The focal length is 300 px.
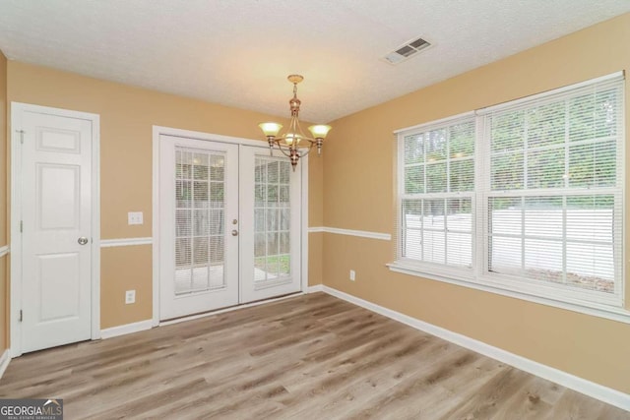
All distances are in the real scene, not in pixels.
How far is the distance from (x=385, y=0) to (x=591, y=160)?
6.00 feet

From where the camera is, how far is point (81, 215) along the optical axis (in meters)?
2.88

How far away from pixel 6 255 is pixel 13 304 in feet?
1.44

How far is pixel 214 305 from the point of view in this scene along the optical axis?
3701 mm

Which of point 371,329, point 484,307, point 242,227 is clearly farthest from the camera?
point 242,227

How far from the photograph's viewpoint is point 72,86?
2824 millimetres

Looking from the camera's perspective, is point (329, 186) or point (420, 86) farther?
point (329, 186)

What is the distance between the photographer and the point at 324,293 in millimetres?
4496

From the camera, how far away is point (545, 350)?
7.58 ft

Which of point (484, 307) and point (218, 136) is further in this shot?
point (218, 136)

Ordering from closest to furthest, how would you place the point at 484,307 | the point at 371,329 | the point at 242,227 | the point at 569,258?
the point at 569,258 < the point at 484,307 < the point at 371,329 < the point at 242,227

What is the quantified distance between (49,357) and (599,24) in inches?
197

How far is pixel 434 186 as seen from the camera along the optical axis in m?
3.15

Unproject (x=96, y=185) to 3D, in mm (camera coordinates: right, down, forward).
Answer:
(-2150, -243, 2941)

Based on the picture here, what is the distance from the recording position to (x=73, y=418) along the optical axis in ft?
6.08

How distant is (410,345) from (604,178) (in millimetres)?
2024

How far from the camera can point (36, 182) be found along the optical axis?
2.67 m

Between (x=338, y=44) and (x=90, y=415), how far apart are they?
3.07m

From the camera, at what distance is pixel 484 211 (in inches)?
107

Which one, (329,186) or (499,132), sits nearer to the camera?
(499,132)

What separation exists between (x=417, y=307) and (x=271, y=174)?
2.49 m

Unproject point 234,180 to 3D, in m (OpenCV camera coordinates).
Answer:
(-1.02, -0.38, 3.80)

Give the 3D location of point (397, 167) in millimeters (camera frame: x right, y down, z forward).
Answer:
(967, -498, 3510)
